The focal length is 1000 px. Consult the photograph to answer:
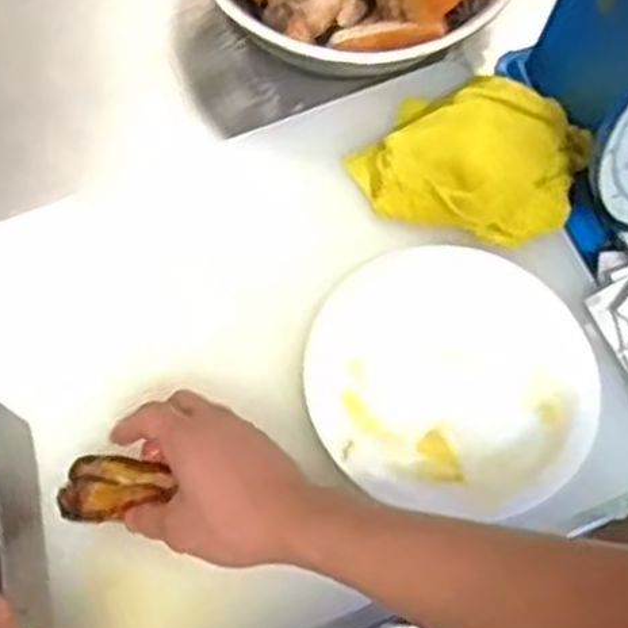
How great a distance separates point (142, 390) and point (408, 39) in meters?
0.330

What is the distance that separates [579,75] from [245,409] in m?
0.336

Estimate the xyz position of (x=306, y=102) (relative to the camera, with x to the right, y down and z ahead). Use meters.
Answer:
(-0.007, -0.165, 0.797)

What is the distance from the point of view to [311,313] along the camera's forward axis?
2.270ft

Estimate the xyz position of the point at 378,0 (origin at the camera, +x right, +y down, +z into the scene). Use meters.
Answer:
(0.047, -0.237, 0.782)

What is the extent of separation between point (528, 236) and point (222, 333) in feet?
0.745

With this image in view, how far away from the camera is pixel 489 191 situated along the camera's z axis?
0.713 m

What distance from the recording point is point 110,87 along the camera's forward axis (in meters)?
0.800

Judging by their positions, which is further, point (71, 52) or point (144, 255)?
point (71, 52)

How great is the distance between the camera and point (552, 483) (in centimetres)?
65.6

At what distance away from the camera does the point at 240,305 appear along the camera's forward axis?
689 millimetres

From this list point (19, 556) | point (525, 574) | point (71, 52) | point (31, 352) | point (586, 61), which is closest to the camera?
point (525, 574)

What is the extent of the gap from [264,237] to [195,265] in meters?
0.055

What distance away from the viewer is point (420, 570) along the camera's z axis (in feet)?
1.609

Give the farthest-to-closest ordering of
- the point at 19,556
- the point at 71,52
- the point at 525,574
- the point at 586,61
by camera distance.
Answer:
the point at 71,52 → the point at 586,61 → the point at 19,556 → the point at 525,574

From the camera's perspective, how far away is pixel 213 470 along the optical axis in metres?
0.556

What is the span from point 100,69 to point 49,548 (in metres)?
0.399

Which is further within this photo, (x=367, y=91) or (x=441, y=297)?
(x=367, y=91)

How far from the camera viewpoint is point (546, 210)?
2.388 ft

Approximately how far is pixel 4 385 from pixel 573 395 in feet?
1.234

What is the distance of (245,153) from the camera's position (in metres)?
0.764

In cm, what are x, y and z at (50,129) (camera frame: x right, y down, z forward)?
(-20.9, -14.6, 78.4)

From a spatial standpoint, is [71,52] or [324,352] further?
[71,52]
